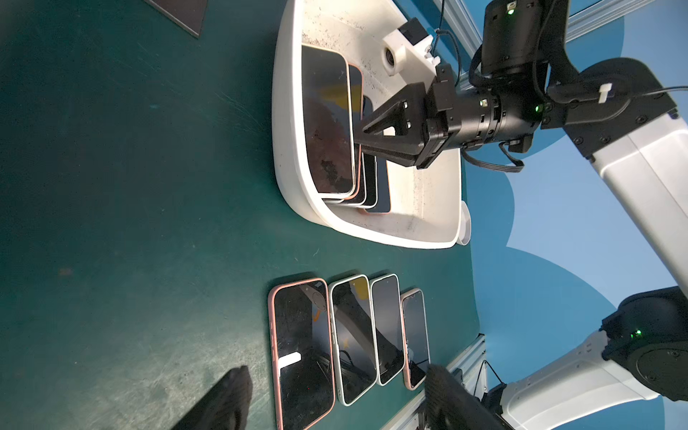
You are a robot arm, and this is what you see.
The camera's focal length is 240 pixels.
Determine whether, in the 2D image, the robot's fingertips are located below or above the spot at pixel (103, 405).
In the 2D image, the robot's fingertips are above the spot at pixel (103, 405).

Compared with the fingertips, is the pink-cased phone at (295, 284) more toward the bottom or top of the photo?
The pink-cased phone at (295, 284) is nearer the top of the photo than the fingertips.

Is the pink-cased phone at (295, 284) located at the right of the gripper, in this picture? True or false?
False

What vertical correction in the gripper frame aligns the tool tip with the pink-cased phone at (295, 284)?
It's 7.4 cm down in the gripper's frame.

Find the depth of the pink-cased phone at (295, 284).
About 25.7 cm from the camera.

